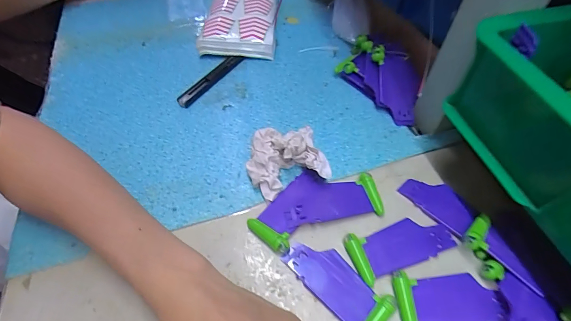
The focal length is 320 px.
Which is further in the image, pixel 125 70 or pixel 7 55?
pixel 7 55

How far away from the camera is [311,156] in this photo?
0.988ft

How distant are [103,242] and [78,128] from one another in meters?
0.18

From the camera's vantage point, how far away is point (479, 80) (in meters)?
0.25

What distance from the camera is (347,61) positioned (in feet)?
1.30

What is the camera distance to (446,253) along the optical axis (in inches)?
10.88

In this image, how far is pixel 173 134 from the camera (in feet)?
1.15

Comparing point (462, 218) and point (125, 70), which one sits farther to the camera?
point (125, 70)

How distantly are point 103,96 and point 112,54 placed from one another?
83mm

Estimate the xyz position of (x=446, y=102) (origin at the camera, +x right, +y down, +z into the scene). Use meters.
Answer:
(0.141, -0.050, 0.282)

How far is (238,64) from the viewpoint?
421 millimetres

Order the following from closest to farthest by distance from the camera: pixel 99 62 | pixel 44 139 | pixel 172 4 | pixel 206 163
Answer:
pixel 44 139, pixel 206 163, pixel 99 62, pixel 172 4

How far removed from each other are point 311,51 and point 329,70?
2.02 inches

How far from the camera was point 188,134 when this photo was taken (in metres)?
0.35

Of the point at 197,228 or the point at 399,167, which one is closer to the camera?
the point at 197,228

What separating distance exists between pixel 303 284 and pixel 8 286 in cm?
23.4

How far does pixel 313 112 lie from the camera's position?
37.4 centimetres

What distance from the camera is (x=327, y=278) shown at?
26.0cm

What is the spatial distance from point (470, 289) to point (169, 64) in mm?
409

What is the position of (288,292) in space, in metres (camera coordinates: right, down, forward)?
(0.002, 0.106, 0.259)

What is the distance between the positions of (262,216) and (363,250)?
0.09m

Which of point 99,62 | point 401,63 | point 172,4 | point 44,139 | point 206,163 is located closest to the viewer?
point 44,139

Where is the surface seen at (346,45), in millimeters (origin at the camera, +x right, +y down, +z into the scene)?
(83, -158, 442)
